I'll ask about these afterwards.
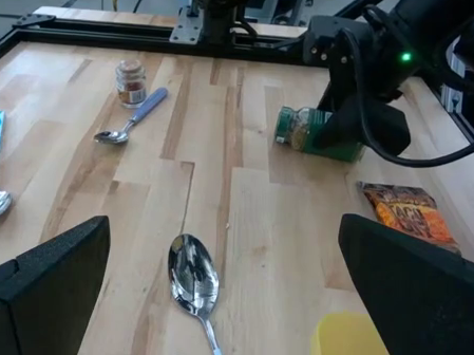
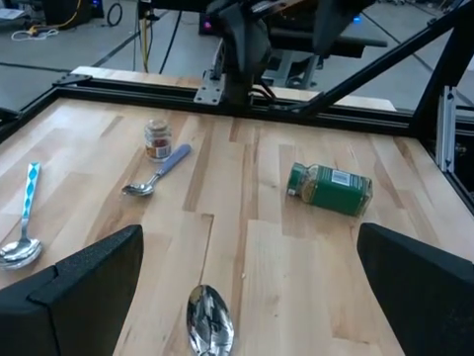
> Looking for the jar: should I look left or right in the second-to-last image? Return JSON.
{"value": "left"}
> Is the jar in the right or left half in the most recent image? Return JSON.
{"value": "left"}
